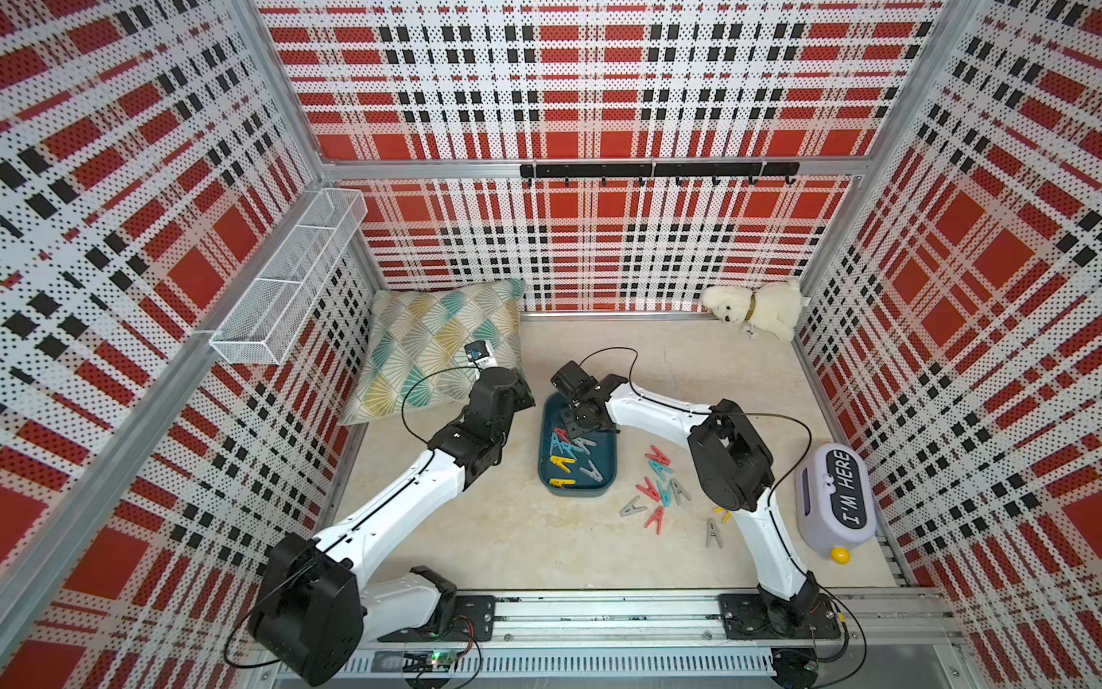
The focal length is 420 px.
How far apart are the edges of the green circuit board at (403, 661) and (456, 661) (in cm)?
11.0
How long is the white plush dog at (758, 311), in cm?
22.8
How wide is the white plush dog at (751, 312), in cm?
14.3
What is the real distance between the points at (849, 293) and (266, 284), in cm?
124.3
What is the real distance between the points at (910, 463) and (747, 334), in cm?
48.1
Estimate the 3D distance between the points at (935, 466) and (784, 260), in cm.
59.5
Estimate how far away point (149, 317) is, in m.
0.562
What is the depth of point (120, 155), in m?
0.529
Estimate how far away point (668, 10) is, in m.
0.720
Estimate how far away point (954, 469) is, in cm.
75.1
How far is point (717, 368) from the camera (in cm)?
113.9
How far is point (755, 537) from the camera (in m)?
0.611
